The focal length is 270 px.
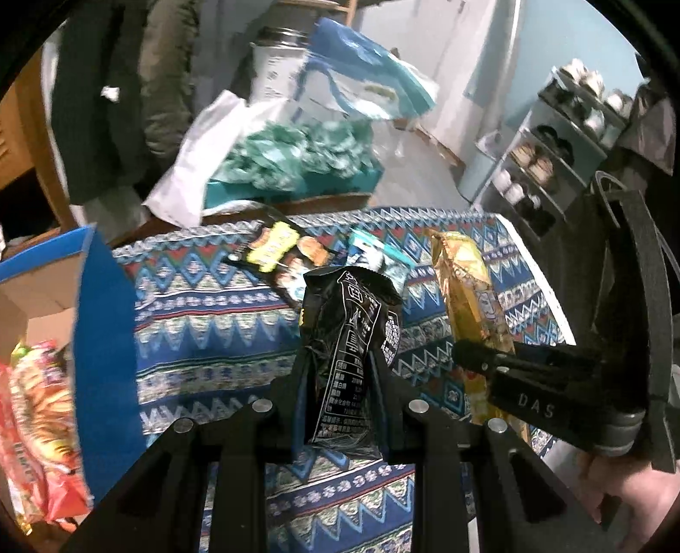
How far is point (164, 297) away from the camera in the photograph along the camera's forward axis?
229mm

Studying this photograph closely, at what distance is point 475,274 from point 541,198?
1.053 metres

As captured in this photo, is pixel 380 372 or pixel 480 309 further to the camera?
pixel 480 309

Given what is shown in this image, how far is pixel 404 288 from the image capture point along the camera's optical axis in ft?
1.099

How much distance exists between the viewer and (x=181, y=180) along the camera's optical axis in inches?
13.97

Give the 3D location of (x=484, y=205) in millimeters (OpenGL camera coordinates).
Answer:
(730, 364, -1166)

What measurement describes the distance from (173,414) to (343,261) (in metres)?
0.248

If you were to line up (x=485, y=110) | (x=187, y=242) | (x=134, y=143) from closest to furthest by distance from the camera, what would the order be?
1. (x=187, y=242)
2. (x=134, y=143)
3. (x=485, y=110)

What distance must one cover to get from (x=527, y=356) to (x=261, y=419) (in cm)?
18.0

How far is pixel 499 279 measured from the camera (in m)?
0.380

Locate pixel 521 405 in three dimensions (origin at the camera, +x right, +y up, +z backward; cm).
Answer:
(7.9, -5.5, -8.4)

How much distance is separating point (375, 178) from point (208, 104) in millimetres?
361

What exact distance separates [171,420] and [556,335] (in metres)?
0.541

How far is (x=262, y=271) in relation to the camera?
26.8cm

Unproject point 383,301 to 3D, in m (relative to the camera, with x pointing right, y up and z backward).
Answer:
(0.023, -0.013, -0.139)

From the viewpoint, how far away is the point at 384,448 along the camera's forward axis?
0.067 m

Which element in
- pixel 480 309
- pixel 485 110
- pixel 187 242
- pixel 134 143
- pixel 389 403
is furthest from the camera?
pixel 485 110

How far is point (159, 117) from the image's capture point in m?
0.294

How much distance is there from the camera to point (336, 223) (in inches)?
13.53

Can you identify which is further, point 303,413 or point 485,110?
point 485,110

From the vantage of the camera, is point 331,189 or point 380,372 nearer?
point 380,372

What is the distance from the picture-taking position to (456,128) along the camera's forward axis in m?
1.416

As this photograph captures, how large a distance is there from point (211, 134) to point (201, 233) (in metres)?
0.210
